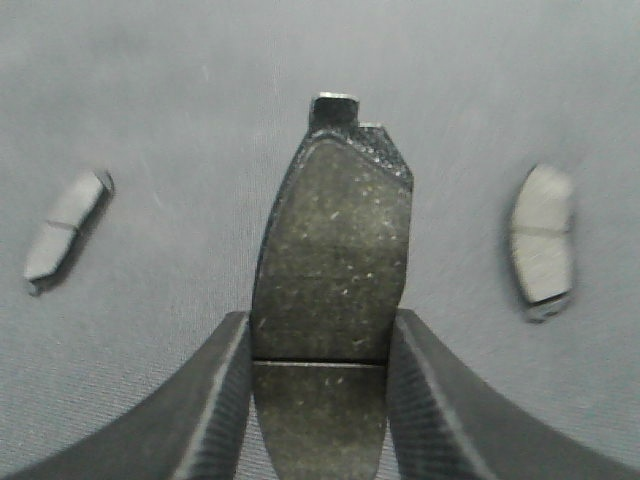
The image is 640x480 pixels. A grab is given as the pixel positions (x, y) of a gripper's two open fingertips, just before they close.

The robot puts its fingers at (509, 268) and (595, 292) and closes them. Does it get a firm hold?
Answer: No

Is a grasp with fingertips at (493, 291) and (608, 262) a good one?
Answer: Yes

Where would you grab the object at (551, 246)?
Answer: [[505, 240], [589, 253]]

